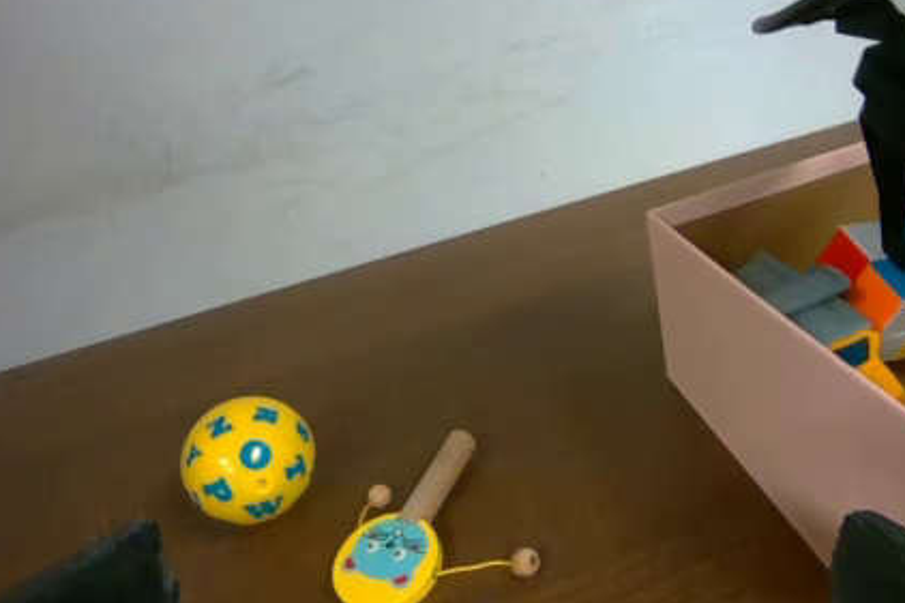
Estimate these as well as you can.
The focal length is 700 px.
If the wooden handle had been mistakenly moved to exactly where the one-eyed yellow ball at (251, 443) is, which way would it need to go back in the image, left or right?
right

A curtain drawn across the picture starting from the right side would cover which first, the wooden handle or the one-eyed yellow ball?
the wooden handle

